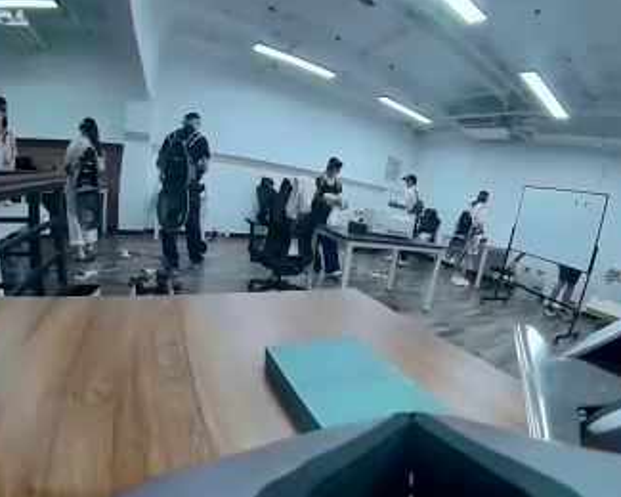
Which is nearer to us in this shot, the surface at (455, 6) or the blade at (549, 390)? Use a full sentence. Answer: Between the surface at (455, 6) and the blade at (549, 390), the one more in the foreground is the blade at (549, 390).
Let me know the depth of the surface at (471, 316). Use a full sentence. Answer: The surface at (471, 316) lies at roughly 2.72 m from the camera.
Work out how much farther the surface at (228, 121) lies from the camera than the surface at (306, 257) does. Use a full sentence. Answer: The surface at (228, 121) is more remote from the camera than the surface at (306, 257) by 2.26 m.
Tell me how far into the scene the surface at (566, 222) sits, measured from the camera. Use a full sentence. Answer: Relative to the camera, the surface at (566, 222) sits at a depth of 2.21 m.
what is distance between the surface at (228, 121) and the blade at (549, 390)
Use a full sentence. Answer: The straight-line distance between the surface at (228, 121) and the blade at (549, 390) is 5.45 m.
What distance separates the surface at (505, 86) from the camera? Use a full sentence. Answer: The camera's distance to the surface at (505, 86) comes out to 3.38 m.
